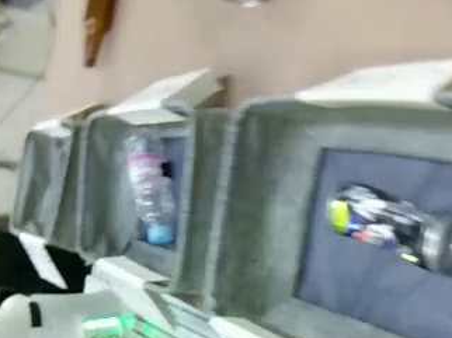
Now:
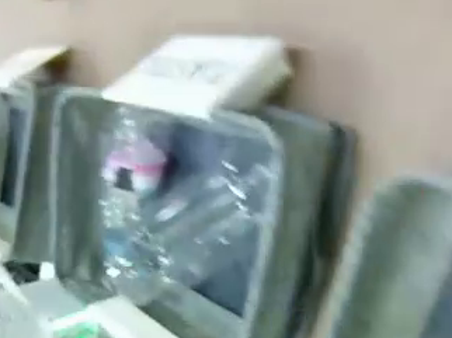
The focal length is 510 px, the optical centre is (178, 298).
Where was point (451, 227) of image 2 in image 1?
[310, 155]
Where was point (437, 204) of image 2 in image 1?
[296, 140]
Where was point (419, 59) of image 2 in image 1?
[292, 63]
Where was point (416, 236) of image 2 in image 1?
[285, 162]
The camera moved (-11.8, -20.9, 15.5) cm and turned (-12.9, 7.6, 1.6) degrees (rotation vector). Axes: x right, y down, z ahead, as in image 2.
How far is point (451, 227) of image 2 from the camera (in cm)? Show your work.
Match in image 1: (310, 155)
Lens distortion: too large to triangulate
Depth by eye: about 30.7 cm
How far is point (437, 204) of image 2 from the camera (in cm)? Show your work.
Match in image 1: (296, 140)
Lens distortion: too large to triangulate
Depth by eye: about 30.0 cm
